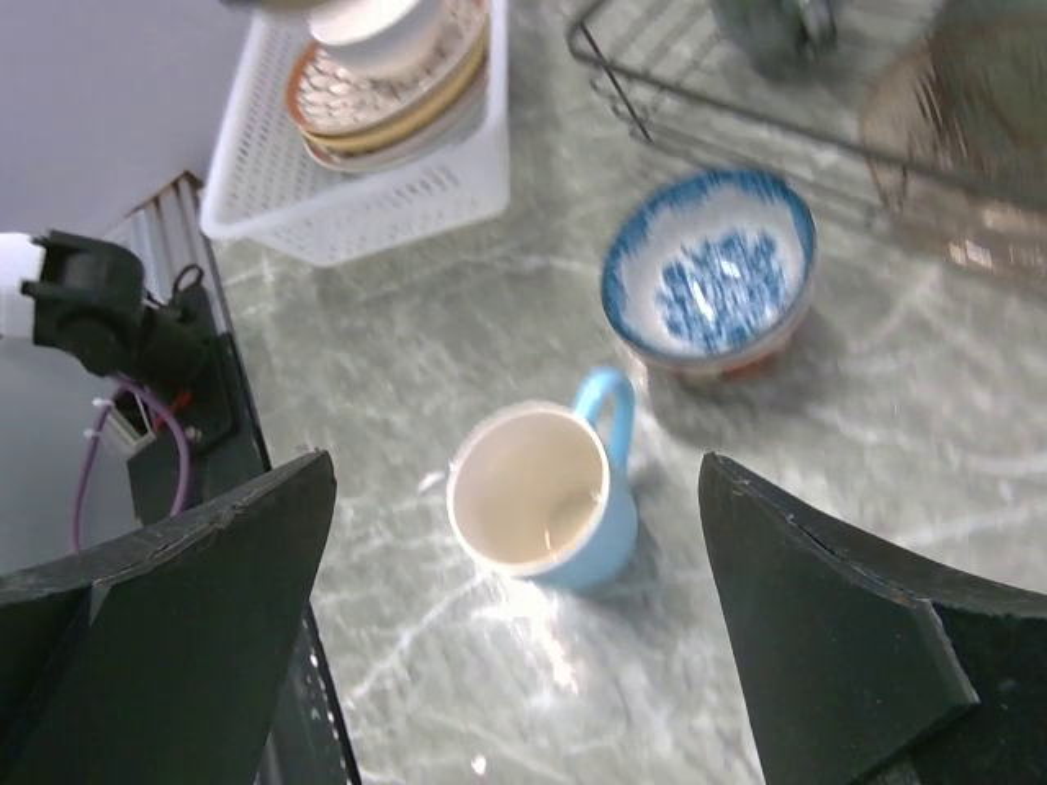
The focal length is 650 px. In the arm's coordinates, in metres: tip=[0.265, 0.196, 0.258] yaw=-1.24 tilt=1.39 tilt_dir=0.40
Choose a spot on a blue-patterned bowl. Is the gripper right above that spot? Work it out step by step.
Blue-patterned bowl: at (710, 265)
Going straight down, the gripper lands at: (687, 624)
Offset right in the picture: about 0.043 m
Offset up in the picture: about 0.202 m
Picture right, in the arm's axes = (cos(yaw), sin(yaw)) = (cos(-1.24), sin(-1.24)) = (0.325, -0.946)
Picture up, in the arm's axes = (-sin(yaw), cos(yaw)) = (0.946, 0.325)
Move = offset right * picture right + offset up * picture up = 0.043 * (0.325, -0.946) + 0.202 * (0.946, 0.325) = (0.205, 0.025) m
Target = tip + move = (0.265, 0.196) + (0.205, 0.025) = (0.470, 0.221) m
Length of the move = sqrt(0.205^2 + 0.025^2) = 0.207 m
Lined up (within 0.02 m)? 0.207 >= 0.02, so no
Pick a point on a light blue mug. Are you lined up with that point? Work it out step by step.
Light blue mug: at (540, 497)
Going straight down, the gripper lands at: (687, 624)
Offset right in the picture: about -0.073 m
Offset up in the picture: about 0.071 m
Picture right, in the arm's axes = (cos(yaw), sin(yaw)) = (cos(-1.24), sin(-1.24)) = (0.325, -0.946)
Picture up, in the arm's axes = (-sin(yaw), cos(yaw)) = (0.946, 0.325)
Move = offset right * picture right + offset up * picture up = -0.073 * (0.325, -0.946) + 0.071 * (0.946, 0.325) = (0.043, 0.092) m
Target = tip + move = (0.265, 0.196) + (0.043, 0.092) = (0.308, 0.288) m
Length of the move = sqrt(0.043^2 + 0.092^2) = 0.102 m
Lined up (within 0.02 m)? 0.102 >= 0.02, so no
